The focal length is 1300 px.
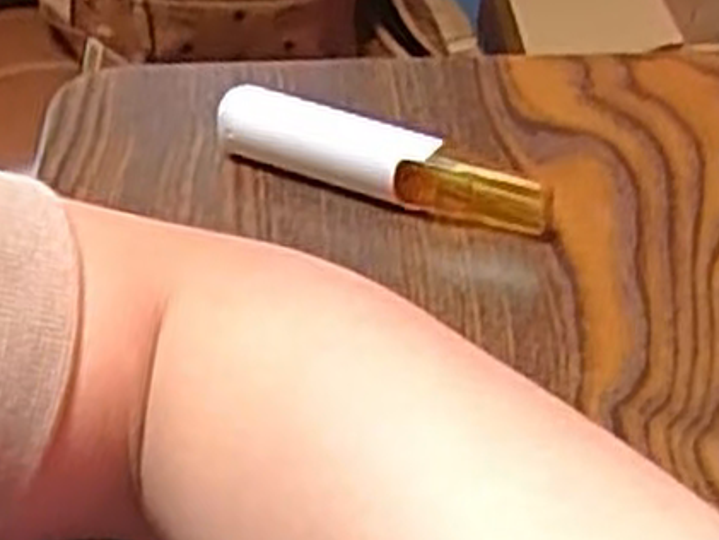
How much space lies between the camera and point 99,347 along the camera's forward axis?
22.7 cm

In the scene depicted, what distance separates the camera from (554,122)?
0.43 metres

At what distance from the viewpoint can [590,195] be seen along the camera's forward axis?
39.2 centimetres

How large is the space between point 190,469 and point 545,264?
168 millimetres

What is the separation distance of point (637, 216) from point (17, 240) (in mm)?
208

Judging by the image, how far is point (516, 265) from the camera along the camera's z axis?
37.2 centimetres

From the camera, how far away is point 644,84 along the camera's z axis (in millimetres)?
445

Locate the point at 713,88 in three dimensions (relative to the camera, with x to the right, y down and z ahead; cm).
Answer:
(12.5, -6.4, 44.7)

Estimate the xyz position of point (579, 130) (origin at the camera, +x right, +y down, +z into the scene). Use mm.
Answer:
(73, -46, 423)

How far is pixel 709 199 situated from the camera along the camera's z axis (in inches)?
15.02

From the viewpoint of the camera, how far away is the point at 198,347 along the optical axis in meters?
0.23

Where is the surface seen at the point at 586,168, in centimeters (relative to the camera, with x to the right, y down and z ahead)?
(7.2, -3.2, 40.5)

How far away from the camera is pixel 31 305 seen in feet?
0.72

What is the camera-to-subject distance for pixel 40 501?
0.23 metres

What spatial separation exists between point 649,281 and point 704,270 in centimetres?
1.8
